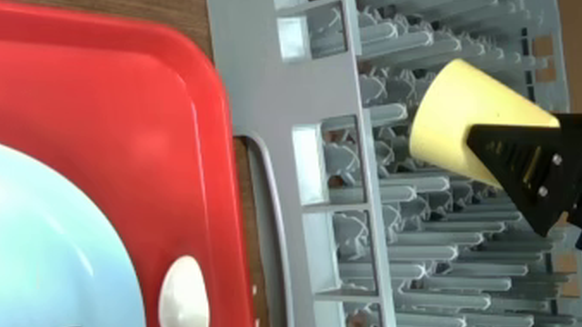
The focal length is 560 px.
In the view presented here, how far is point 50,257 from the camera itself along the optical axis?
26.6 cm

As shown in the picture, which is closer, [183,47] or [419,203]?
[183,47]

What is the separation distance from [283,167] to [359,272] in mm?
76

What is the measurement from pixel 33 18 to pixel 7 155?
2.52 inches

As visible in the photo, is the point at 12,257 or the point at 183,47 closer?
the point at 12,257

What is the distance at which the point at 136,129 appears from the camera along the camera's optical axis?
1.021 ft

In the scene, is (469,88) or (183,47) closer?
(183,47)

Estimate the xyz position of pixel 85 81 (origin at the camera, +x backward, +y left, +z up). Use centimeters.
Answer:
(-29.2, 10.0, 4.1)

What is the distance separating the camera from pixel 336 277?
328mm

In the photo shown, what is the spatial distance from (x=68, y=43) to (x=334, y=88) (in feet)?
0.439

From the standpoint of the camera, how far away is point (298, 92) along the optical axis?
1.055 ft

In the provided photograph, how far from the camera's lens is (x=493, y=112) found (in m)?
0.348

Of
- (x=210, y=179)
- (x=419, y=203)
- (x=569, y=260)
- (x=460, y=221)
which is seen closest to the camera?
(x=210, y=179)

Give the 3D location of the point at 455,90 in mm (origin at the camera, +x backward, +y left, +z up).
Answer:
(-355, -108, 48)

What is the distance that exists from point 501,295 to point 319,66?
400 millimetres

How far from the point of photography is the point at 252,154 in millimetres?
346

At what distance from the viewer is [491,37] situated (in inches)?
26.06

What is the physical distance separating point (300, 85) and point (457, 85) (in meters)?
0.110

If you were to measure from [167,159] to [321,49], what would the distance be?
0.106 metres

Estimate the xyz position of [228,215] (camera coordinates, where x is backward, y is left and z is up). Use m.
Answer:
(-0.339, 0.036, -0.031)

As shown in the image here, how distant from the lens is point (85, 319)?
0.275m

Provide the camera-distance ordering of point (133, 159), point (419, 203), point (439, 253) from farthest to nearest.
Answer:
point (419, 203) → point (439, 253) → point (133, 159)

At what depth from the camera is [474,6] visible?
0.542 meters
